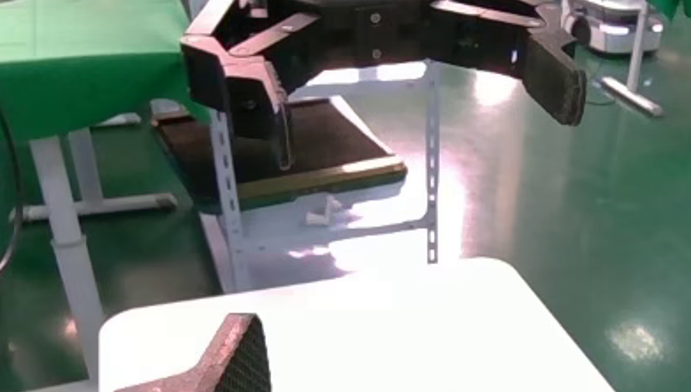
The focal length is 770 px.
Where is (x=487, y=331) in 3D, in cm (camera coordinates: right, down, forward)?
(16.9, 16.0, 89.0)

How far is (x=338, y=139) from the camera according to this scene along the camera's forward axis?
1.984 m

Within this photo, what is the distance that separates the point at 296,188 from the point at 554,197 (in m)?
1.226

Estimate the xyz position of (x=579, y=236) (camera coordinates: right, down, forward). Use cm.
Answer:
(75.5, 12.7, 240.8)

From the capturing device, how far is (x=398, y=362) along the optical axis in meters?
0.856

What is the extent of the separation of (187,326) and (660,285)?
162.2cm

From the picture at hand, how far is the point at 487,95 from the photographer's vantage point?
358.7 cm

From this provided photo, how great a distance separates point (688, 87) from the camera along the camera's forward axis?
3.579m

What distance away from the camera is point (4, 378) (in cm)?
183.3

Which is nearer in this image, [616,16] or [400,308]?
[400,308]

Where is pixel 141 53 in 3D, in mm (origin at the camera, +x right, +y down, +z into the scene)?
(-334, -233, 1391)

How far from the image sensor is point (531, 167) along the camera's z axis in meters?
2.888

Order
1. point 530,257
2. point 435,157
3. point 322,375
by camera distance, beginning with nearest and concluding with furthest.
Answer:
point 322,375, point 435,157, point 530,257

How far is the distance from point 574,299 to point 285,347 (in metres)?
1.412

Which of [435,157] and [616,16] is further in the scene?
[616,16]

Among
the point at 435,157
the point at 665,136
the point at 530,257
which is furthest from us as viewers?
the point at 665,136

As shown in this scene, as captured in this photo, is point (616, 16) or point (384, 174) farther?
point (616, 16)

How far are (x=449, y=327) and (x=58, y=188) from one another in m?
0.885

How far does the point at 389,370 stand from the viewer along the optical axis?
2.773 feet

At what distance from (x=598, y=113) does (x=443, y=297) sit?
8.588 ft

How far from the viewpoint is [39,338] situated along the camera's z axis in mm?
1972

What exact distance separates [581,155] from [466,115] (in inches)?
23.82

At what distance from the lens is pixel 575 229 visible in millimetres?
2455
